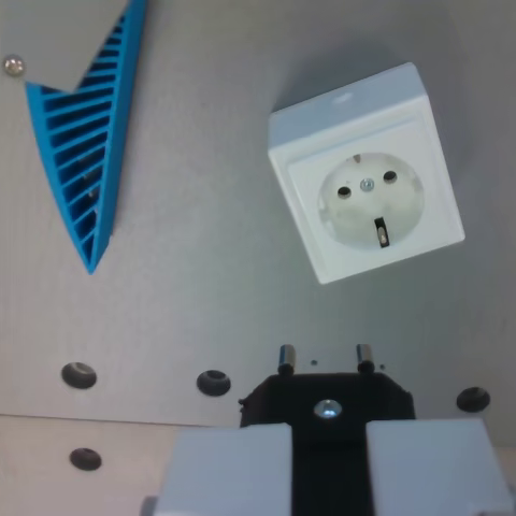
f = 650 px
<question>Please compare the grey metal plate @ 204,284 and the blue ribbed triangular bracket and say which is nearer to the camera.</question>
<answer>The blue ribbed triangular bracket, it seems.</answer>
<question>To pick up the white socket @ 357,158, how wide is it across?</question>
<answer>roughly 5.9 centimeters</answer>
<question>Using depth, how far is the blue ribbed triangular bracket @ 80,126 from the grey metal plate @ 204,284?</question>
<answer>That's roughly 9.7 centimeters.</answer>
